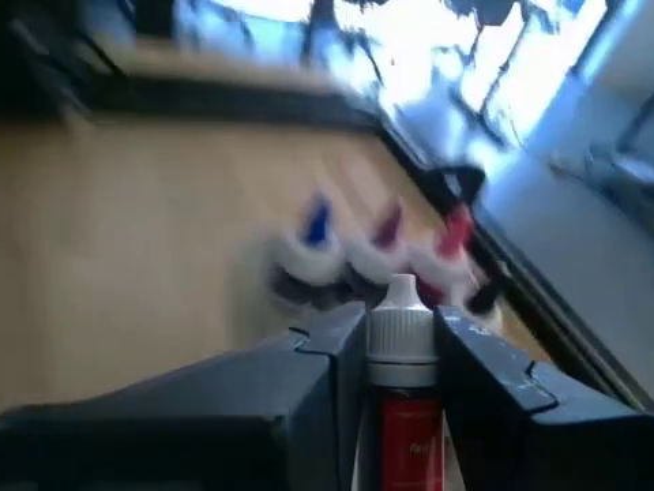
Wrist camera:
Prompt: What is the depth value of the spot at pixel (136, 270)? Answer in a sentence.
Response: The spot at pixel (136, 270) lies at roughly 29.9 centimeters from the camera.

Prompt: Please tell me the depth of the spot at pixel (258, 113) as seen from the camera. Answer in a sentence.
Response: The distance from the camera to the spot at pixel (258, 113) is 47.2 centimeters.

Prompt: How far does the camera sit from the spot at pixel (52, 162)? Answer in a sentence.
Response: The spot at pixel (52, 162) is at a depth of 35.7 centimeters.

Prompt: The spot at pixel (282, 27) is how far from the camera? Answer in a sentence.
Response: The z-distance from the camera to the spot at pixel (282, 27) is 288.3 centimeters.

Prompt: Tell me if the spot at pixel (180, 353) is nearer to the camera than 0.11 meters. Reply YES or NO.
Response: NO

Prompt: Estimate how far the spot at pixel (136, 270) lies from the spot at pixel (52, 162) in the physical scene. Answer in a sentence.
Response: The spot at pixel (136, 270) lies at a distance from the spot at pixel (52, 162) of about 13.2 centimeters.

